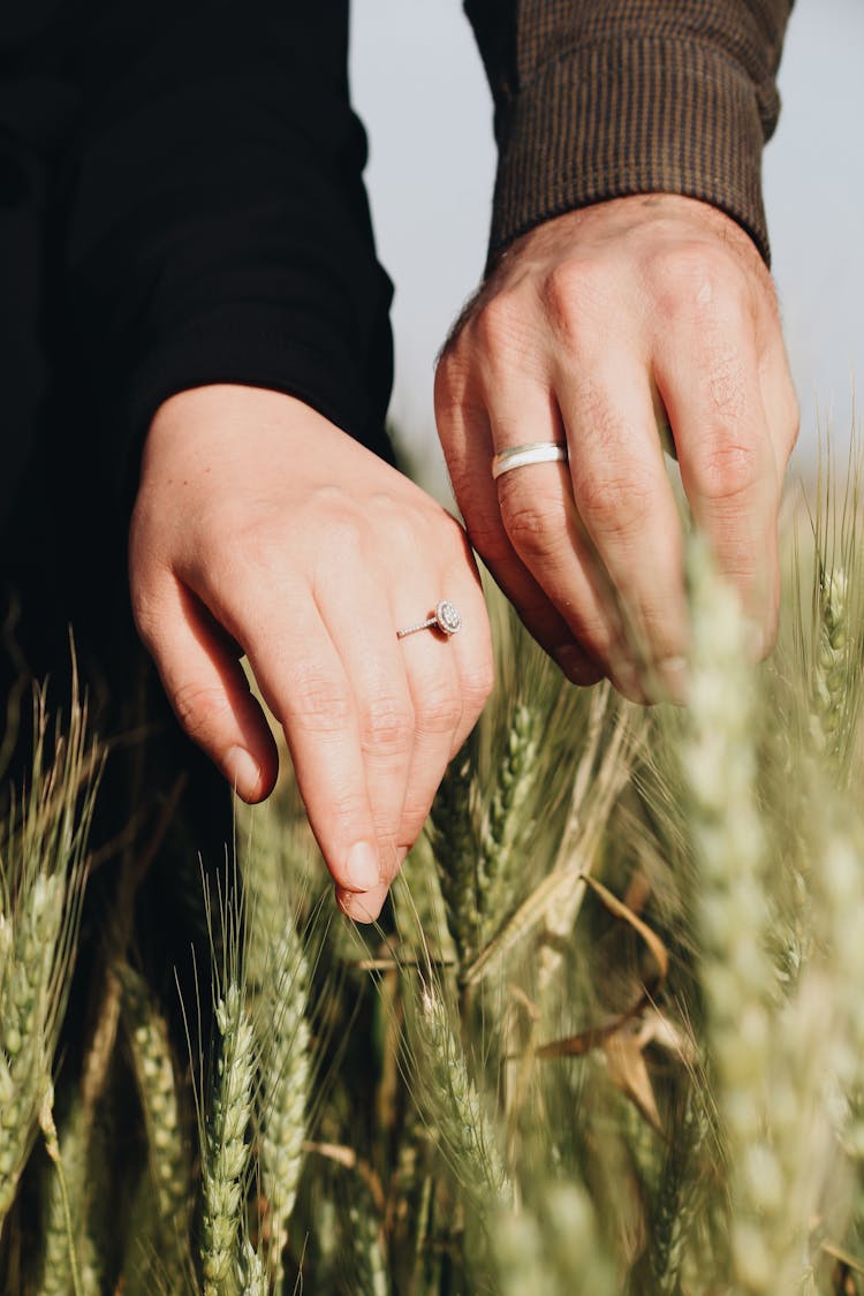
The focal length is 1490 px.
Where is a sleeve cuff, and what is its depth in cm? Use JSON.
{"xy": [630, 136], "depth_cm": 45.0}
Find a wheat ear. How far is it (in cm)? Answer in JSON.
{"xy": [160, 1119], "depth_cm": 42.9}
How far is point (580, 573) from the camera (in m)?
0.415
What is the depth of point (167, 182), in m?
0.496
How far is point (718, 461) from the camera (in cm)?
38.2
